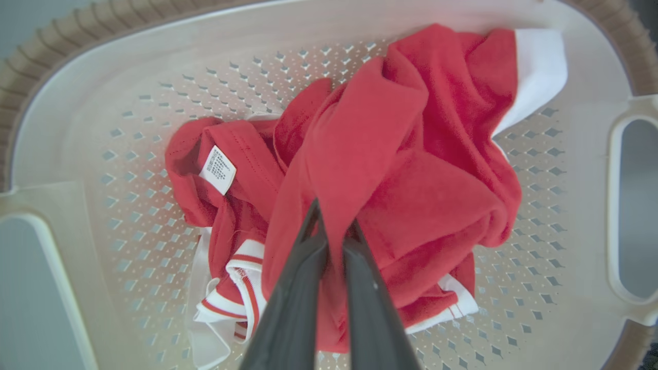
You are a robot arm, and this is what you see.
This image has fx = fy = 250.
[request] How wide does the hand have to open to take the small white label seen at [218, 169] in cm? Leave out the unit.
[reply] 2.6
